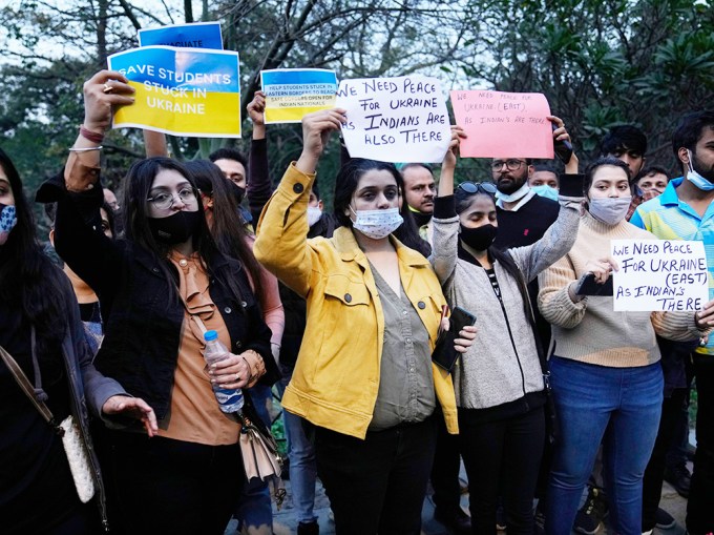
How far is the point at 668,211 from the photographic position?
349 cm

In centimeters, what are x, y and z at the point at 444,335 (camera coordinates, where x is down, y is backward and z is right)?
(31, -264, 40)

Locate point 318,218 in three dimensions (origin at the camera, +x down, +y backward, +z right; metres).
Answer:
(-0.31, -3.65, -0.24)

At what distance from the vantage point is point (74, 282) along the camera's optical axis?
3.50 meters

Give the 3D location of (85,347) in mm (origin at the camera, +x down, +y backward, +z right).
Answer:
(309, -2268, -1051)

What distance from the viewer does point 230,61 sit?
2.69 metres

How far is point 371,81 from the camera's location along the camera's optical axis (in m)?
2.53

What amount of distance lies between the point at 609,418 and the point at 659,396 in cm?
29

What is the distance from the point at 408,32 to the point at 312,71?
7457 millimetres

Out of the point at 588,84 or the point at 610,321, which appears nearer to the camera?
the point at 610,321

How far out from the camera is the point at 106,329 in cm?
228

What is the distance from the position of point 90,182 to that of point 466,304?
174 centimetres

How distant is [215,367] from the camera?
2229 millimetres

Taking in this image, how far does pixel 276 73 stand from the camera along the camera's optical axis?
9.56ft

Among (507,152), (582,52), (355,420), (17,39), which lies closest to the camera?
(355,420)

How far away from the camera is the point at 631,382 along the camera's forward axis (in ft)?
9.87

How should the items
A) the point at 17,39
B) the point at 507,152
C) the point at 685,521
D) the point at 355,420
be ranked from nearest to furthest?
the point at 355,420
the point at 507,152
the point at 685,521
the point at 17,39

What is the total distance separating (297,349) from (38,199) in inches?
70.0

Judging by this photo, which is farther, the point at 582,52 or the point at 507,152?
the point at 582,52

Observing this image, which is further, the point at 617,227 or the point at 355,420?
the point at 617,227

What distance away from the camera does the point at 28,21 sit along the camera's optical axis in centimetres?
1000

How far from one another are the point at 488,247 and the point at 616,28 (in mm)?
5843

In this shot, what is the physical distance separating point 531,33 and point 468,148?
551 cm
